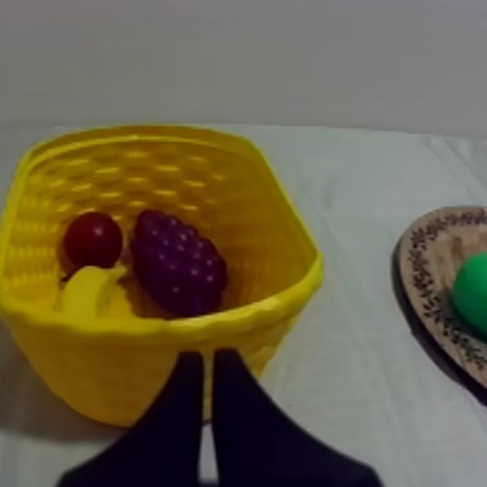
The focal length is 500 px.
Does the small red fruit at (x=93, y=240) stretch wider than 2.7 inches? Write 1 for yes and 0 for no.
0
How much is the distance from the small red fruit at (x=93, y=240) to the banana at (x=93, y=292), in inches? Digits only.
1.9
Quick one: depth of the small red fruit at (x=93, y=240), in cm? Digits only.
39.6
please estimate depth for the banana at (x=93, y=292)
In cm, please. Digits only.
37.0
